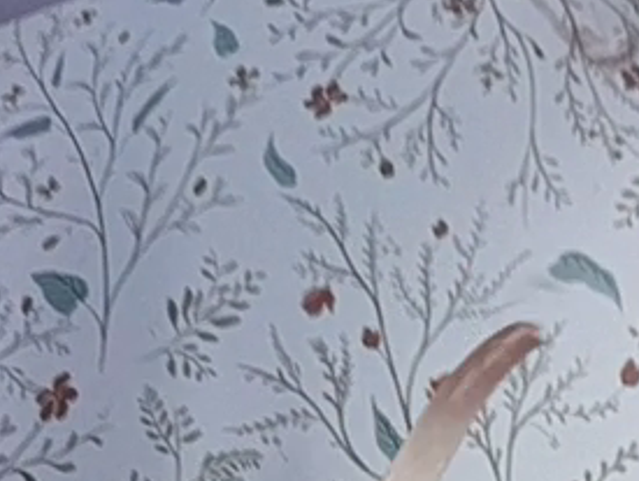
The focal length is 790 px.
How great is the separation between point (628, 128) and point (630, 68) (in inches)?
1.25

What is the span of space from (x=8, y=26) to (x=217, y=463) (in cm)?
32.4

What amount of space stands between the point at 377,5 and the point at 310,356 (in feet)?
0.583

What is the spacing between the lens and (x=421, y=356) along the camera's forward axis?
0.818 feet

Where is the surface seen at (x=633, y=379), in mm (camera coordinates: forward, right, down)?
(223, 93, 43)

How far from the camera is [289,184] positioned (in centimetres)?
30.8

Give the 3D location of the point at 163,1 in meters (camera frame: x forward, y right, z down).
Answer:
(0.412, -0.086, -0.129)

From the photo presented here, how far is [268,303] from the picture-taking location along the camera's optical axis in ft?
0.914

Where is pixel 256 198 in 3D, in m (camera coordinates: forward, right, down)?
(0.309, -0.025, -0.016)

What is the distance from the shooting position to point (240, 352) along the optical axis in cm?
27.1

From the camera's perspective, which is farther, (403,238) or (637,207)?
(403,238)

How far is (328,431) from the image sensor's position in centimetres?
24.4

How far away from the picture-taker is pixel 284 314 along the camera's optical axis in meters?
0.273

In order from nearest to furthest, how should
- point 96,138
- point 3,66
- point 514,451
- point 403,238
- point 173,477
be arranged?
1. point 514,451
2. point 173,477
3. point 403,238
4. point 96,138
5. point 3,66

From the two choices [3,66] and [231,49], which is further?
[3,66]

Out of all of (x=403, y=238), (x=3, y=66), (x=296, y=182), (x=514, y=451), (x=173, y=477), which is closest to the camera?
(x=514, y=451)

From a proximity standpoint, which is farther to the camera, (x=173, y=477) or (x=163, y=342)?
(x=163, y=342)

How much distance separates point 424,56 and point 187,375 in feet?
0.539

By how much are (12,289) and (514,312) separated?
0.671 feet

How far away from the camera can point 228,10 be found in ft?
1.272

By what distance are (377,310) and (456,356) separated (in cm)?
3.3

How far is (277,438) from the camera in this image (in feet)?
0.813

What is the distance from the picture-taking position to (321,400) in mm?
251
